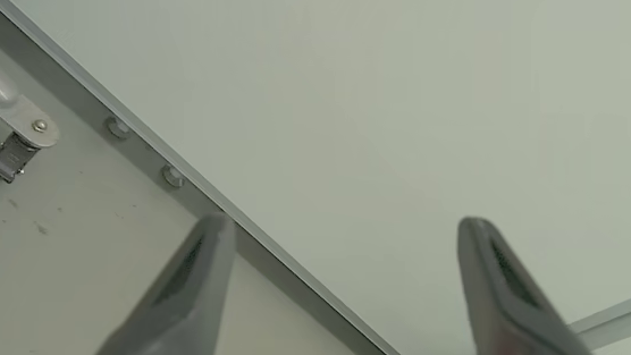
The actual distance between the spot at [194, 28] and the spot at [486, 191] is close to 415 millimeters.
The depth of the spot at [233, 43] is 643 millimeters.
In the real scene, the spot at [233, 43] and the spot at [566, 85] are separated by 384 millimeters, point to point.
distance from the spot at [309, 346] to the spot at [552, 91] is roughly 526 millimeters
